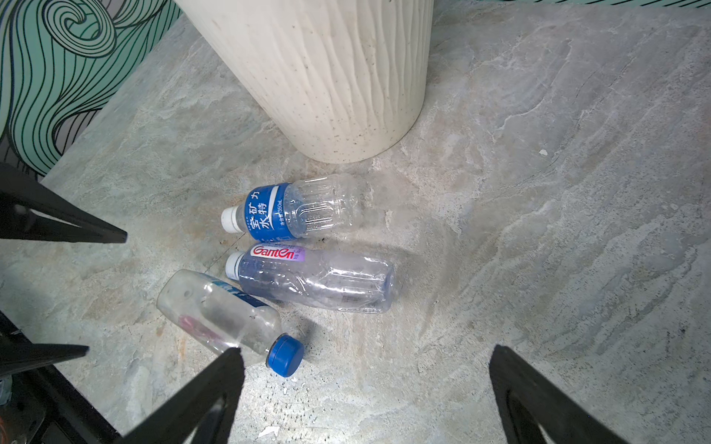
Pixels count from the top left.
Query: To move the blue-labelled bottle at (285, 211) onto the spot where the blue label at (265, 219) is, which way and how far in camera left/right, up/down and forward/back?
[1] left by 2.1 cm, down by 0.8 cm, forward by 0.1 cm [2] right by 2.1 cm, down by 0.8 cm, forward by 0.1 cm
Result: 1
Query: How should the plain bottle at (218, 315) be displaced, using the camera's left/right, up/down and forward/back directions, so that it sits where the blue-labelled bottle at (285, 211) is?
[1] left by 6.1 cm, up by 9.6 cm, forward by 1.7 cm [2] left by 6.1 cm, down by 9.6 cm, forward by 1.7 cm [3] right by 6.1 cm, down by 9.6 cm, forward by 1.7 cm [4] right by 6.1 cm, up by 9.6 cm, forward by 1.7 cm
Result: 4
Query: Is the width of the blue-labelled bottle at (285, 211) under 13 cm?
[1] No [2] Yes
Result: 2
